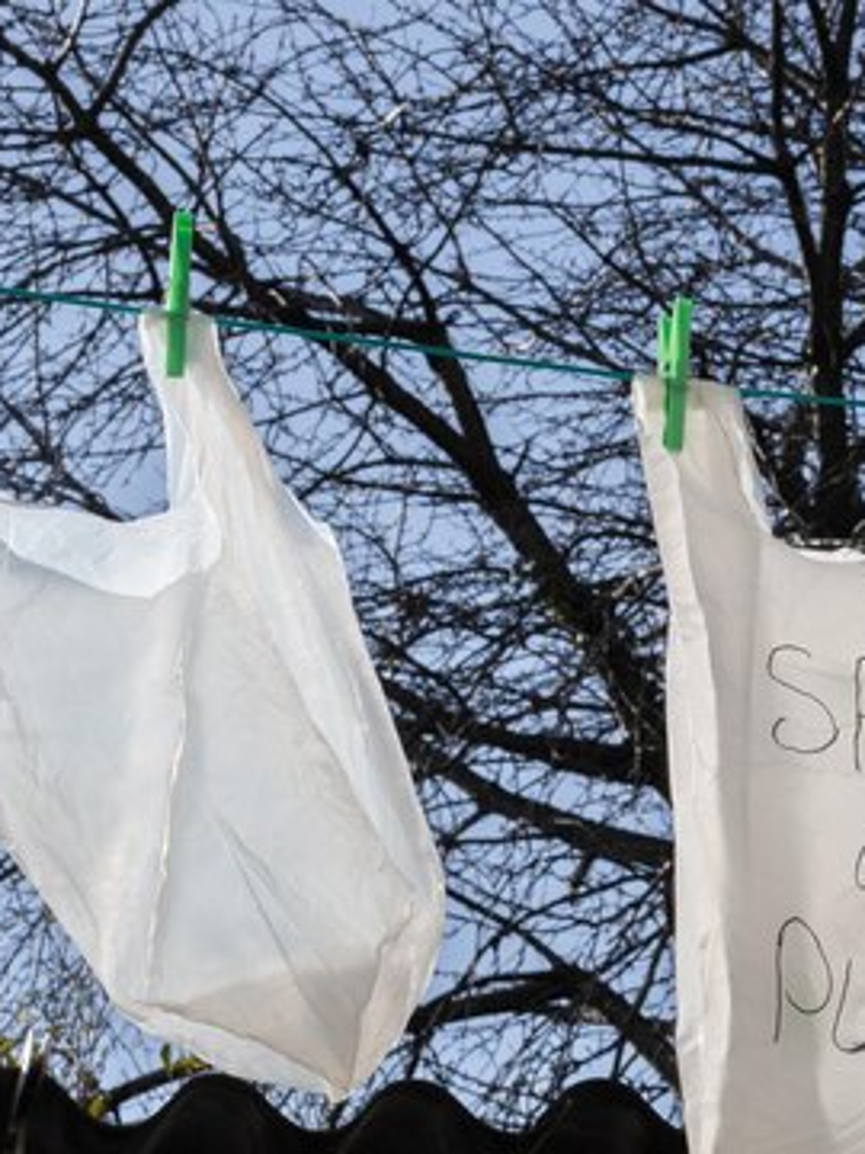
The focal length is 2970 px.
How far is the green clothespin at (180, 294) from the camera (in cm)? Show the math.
Opposite edges: (181, 209), (174, 377)
Real size ≈ 14.6 cm
Size in pixels = √((181 − 174)² + (377 − 209)²) = 168 px
Depth = focal length × real size ÷ size in pixels = 2970 × 14.6 ÷ 168 = 258.1 cm
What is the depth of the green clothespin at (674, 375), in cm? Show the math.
Opposite edges: (677, 297), (671, 452)
Real size ≈ 13.9 cm
Size in pixels = √((677 − 671)² + (452 − 297)²) = 155 px
Depth = focal length × real size ÷ size in pixels = 2970 × 13.9 ÷ 155 = 266.3 cm
